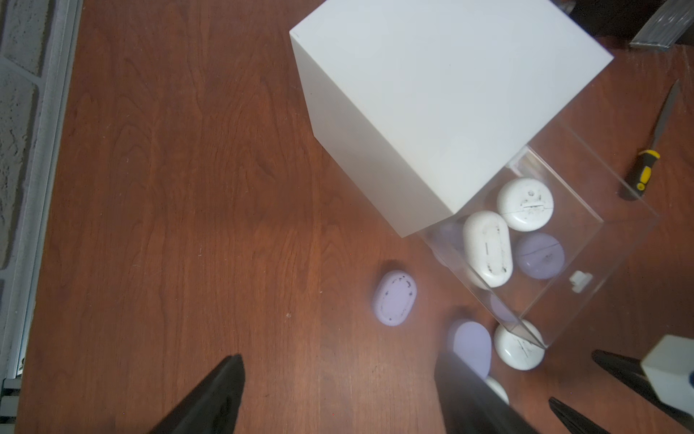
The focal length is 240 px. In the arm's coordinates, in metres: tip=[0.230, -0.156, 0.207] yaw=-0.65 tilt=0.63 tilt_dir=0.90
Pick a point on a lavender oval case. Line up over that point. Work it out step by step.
Lavender oval case: pixel (396, 291)
Spot straight below the gripper: (341, 294)
Gap right in the picture: about 0.059 m
Gap up in the picture: about 0.005 m
Picture right, in the arm's axes = (cos(yaw), sin(yaw)) = (cos(-0.65), sin(-0.65)) = (0.796, -0.605)
Picture up, in the arm's axes = (-sin(yaw), cos(yaw)) = (0.605, 0.796)
Move = gap right * picture right + gap up * picture up = 0.059 * (0.796, -0.605) + 0.005 * (0.605, 0.796) = (0.050, -0.032) m
Goal = tip + move = (0.230, -0.156) + (0.050, -0.032) = (0.280, -0.188) m
Length of the move = sqrt(0.050^2 + (-0.032)^2) = 0.059 m
Lined up already (within 0.02 m)? 0.059 >= 0.02, so no
